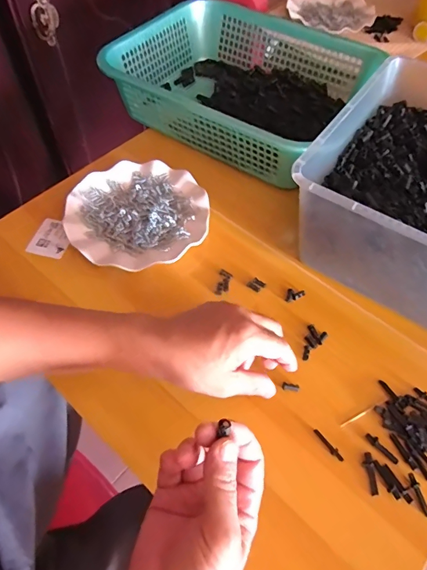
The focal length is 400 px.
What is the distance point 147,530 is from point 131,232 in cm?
33.5

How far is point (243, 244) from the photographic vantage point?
1.710ft

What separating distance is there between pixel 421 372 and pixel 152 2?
0.925m

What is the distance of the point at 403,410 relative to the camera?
40.4cm

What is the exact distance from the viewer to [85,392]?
0.467 m

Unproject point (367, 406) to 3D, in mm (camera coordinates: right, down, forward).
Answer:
(156, 123, 412)

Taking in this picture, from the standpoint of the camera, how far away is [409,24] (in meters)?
0.840

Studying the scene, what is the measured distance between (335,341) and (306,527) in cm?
18.3

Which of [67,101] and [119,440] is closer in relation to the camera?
[119,440]

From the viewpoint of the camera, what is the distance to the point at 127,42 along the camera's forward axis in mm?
621

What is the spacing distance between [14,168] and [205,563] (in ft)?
2.988

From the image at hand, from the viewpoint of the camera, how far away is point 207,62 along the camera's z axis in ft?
2.492

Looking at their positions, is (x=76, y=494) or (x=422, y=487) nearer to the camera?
(x=422, y=487)

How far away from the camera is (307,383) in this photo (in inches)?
16.64

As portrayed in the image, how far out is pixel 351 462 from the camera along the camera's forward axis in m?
0.383

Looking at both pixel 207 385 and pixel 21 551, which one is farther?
pixel 21 551

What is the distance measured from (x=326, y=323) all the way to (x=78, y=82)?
0.761m

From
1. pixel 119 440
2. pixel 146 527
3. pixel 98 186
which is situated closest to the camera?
pixel 146 527

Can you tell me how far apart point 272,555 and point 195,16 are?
0.812 meters

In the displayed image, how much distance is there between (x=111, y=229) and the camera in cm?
51.6

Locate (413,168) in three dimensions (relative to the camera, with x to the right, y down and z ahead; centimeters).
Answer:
(24.9, -14.4, 49.9)

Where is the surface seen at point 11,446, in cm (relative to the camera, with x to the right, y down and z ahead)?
(-23.2, 18.6, 46.8)

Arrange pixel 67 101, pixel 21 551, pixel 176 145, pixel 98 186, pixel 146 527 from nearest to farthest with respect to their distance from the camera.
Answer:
1. pixel 146 527
2. pixel 21 551
3. pixel 98 186
4. pixel 176 145
5. pixel 67 101
